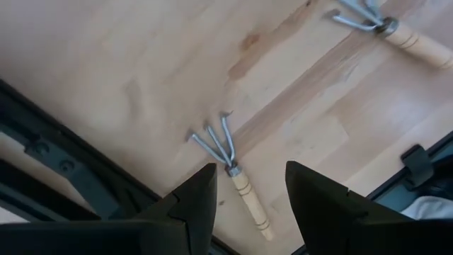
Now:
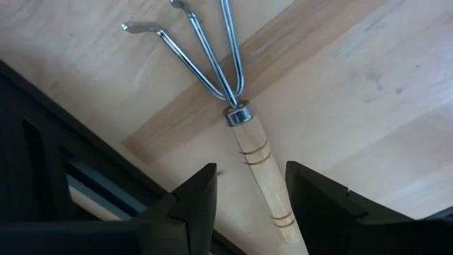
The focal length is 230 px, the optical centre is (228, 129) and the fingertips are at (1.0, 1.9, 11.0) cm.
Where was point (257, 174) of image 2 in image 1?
[246, 200]
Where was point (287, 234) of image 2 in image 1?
[266, 234]
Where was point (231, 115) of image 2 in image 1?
[230, 171]
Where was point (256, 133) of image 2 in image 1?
[243, 178]
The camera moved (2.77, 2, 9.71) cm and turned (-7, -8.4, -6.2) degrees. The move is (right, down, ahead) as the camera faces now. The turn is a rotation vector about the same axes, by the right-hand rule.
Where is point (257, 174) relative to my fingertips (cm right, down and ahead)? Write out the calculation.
In image 1: (246, 200)
Lens distortion: small
Without the rotation = (246, 200) rotated by (7, 8.4, 6.2) degrees = (273, 175)
Parallax in x = 273 - 257 = 16 px
Pixels from centre = 273 - 228 = 45 px
Depth = (focal length * move right - pixels from centre * move ahead) / parallax = (230 * 2.77 - 45 * 9.71) / 16 = (637.1 - 436.95) / 16 = 200.15 / 16 = 12.5 cm
Right of the camera = (x - centre x) * depth / focal length = (257 - 228) * 12.5 / 230 = 1.6 cm
Down from the camera = (y - centre y) * depth / focal length = (174 - 129) * 12.5 / 230 = 2.4 cm
From the fingertips = (right, down, depth) - fingertips = (1.6, 2.4, 12.5) - (1.0, 1.9, 11.0) = (0.6, 0.5, 1.5) cm
Is that point where the fingertips would close? maybe
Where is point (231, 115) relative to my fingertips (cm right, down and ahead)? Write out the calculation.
In image 1: (230, 171)
Lens distortion: small
Without the rotation = (230, 171) rotated by (7, 8.4, 6.2) degrees = (261, 145)
Parallax in x = 261 - 231 = 30 px
Pixels from centre = 261 - 228 = 33 px
Depth = (focal length * move right - pixels from centre * move ahead) / parallax = (230 * 2.77 - 33 * 9.71) / 30 = (637.1 - 320.43) / 30 = 316.67 / 30 = 10.6 cm
Right of the camera = (x - centre x) * depth / focal length = (231 - 228) * 10.6 / 230 = 0.1 cm
Down from the camera = (y - centre y) * depth / focal length = (115 - 129) * 10.6 / 230 = -0.6 cm
From the fingertips = (right, down, depth) - fingertips = (0.1, -0.6, 10.6) - (1.0, 1.9, 11.0) = (-0.9, -2.5, -0.4) cm
Is that point where the fingertips would close? no
